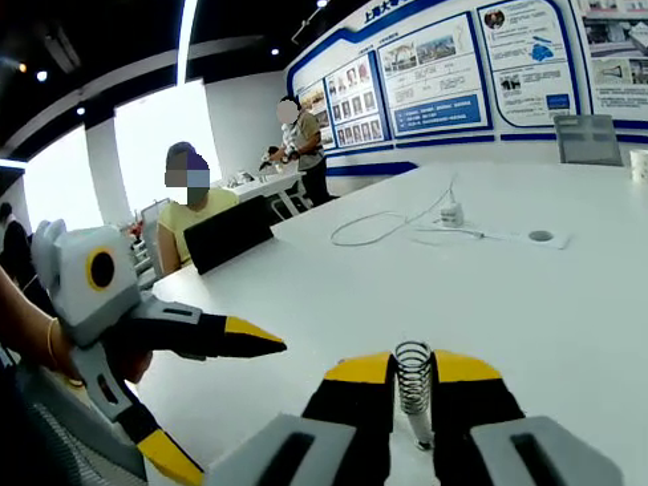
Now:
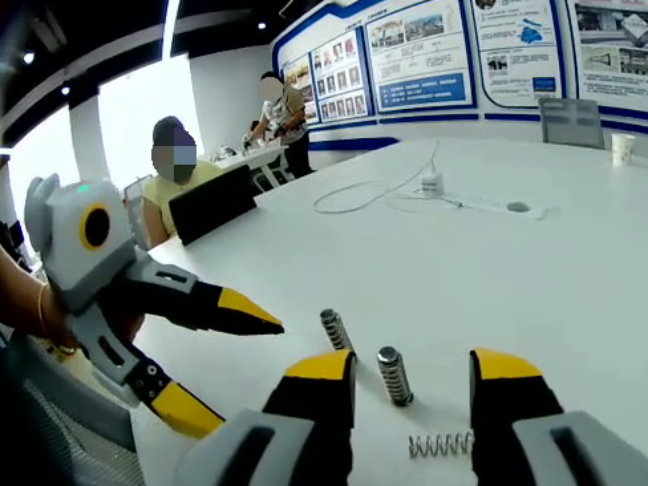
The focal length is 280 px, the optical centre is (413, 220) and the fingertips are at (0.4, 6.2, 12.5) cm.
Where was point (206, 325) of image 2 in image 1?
[215, 354]
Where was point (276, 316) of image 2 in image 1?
[279, 337]
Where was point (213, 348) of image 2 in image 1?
[226, 380]
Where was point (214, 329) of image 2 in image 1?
[224, 356]
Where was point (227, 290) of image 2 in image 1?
[233, 318]
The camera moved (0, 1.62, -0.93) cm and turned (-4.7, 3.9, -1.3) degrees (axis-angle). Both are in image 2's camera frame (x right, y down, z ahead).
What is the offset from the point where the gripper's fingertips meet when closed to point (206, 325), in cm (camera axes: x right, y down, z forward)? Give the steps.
In image 1: (215, 354)
Lens distortion: too large to triangulate
Depth by eye ≈ 13.4 cm
Right of the camera ≈ -13.4 cm
Down from the camera ≈ 6.8 cm
Offset = (right, down, depth) − fingertips = (-13.4, 6.8, 13.4) − (0.4, 6.2, 12.5) = (-13.8, 0.6, 0.9) cm
Between the fingers? no
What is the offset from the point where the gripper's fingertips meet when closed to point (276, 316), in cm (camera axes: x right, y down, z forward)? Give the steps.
In image 1: (279, 337)
Lens distortion: too large to triangulate
Depth by eye ≈ 26.8 cm
Right of the camera ≈ -15.1 cm
Down from the camera ≈ 10.6 cm
Offset = (right, down, depth) − fingertips = (-15.1, 10.6, 26.8) − (0.4, 6.2, 12.5) = (-15.5, 4.4, 14.3) cm
Between the fingers? no
